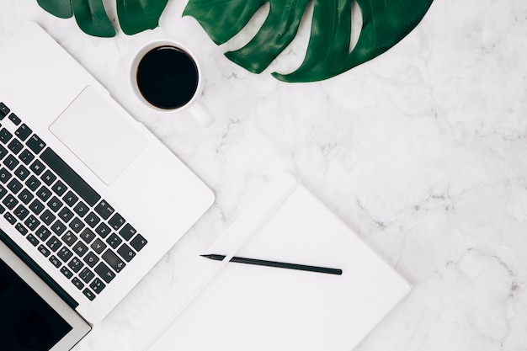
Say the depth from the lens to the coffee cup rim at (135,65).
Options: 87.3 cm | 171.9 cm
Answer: 87.3 cm
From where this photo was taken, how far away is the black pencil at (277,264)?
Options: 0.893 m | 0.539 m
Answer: 0.893 m
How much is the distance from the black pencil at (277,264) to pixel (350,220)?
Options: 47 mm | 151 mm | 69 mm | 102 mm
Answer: 102 mm
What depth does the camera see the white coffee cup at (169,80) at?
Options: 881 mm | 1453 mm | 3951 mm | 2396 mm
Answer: 881 mm
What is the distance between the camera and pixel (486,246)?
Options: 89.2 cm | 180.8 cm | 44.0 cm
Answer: 89.2 cm
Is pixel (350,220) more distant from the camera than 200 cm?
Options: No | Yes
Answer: No
